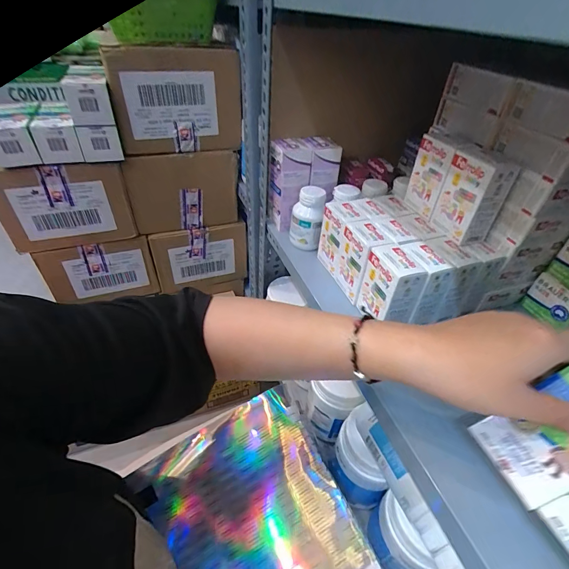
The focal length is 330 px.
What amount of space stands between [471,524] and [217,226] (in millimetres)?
650

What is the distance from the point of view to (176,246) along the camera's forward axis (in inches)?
28.62

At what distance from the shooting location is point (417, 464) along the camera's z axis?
304 mm

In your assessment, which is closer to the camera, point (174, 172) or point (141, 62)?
point (141, 62)

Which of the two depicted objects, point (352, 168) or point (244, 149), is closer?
point (352, 168)

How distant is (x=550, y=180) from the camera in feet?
1.065

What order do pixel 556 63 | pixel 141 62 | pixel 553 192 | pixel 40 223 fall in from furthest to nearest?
pixel 40 223 → pixel 141 62 → pixel 556 63 → pixel 553 192

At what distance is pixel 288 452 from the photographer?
1.477 ft

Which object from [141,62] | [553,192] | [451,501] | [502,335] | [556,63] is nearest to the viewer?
[502,335]

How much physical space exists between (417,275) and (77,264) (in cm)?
65.4

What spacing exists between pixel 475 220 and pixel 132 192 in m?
0.574

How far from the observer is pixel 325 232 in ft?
1.530

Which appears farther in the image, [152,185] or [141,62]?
[152,185]

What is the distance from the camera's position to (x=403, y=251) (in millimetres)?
374

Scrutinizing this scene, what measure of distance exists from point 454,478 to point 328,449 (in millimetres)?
311

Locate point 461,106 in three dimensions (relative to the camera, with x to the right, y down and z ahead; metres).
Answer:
(0.217, -0.218, 0.404)

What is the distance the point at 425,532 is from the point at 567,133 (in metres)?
0.407

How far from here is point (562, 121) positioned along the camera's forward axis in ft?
1.026

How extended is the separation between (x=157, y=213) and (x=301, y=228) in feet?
1.110

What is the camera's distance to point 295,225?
50.2 cm

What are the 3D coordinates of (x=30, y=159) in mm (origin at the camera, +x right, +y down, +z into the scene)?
(-407, -200, 527)

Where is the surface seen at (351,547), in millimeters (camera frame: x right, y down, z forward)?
(82, 321, 402)

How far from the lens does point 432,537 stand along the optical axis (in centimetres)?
32.3
